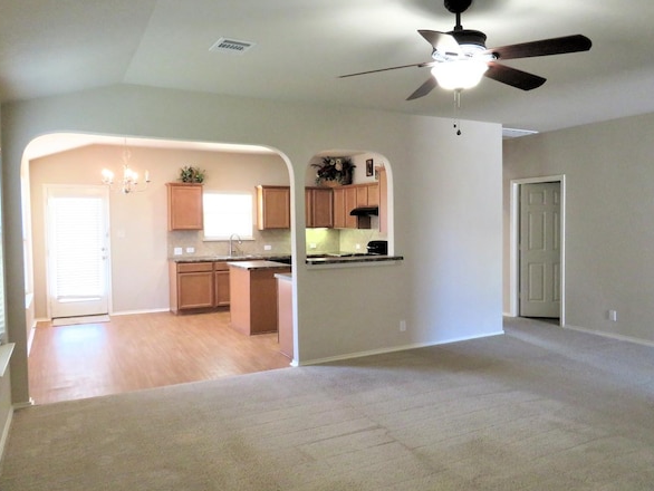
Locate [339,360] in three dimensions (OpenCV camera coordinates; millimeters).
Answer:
(134, 1198, 5127)

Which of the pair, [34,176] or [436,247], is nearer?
[436,247]

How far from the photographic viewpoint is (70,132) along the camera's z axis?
407 centimetres

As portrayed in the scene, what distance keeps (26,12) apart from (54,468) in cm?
249

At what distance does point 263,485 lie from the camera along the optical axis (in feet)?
8.95

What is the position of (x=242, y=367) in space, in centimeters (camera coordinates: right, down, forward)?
(-85, 124, 501)

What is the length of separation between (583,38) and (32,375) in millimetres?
5260

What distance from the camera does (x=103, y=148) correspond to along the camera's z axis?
7.95 metres

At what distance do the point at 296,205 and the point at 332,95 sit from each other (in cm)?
113

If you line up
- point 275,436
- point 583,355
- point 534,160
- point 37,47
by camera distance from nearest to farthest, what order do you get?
point 37,47, point 275,436, point 583,355, point 534,160

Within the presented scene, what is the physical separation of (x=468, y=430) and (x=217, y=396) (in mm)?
2021

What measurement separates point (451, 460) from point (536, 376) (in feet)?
6.37

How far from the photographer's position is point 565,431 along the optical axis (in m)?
3.32

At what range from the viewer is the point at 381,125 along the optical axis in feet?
17.7

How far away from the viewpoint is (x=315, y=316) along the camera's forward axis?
16.6 ft

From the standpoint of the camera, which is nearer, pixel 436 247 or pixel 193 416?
pixel 193 416

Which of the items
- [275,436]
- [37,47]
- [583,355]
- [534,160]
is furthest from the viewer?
[534,160]

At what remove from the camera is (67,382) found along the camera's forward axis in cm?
460

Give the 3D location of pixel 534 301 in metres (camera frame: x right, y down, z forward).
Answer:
(3.10, 0.84, 7.35)

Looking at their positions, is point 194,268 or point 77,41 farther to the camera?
point 194,268

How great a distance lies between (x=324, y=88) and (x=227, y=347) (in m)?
3.20

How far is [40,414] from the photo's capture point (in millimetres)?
3778

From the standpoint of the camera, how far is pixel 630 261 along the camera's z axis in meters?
5.83
